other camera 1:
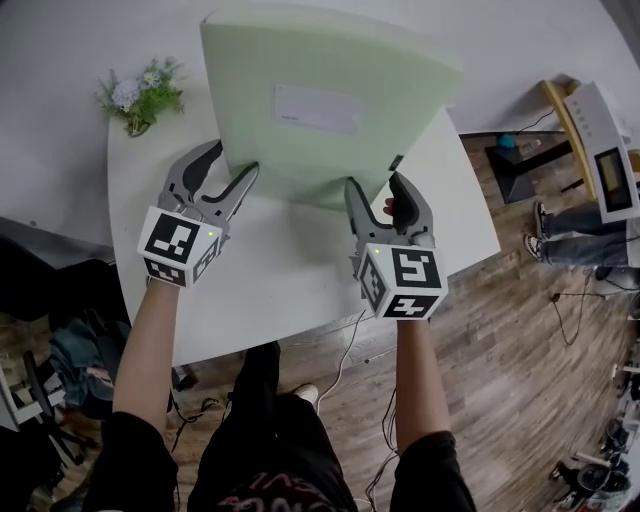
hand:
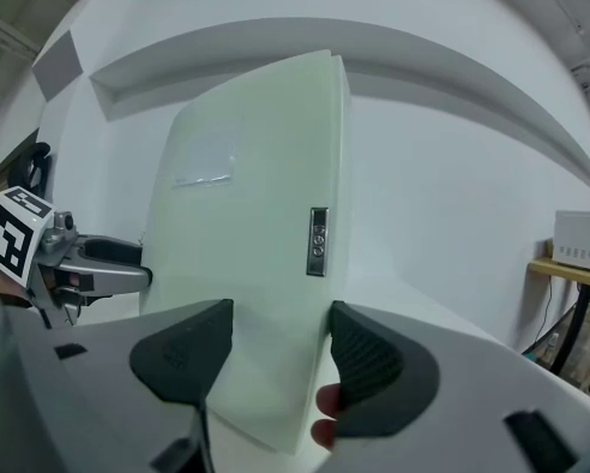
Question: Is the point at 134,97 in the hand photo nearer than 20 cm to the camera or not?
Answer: Nope

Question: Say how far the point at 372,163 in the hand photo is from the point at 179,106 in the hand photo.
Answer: Approximately 66 cm

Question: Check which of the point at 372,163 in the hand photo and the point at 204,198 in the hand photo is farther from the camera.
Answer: The point at 372,163 in the hand photo

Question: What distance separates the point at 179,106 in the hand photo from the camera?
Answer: Approximately 45 cm

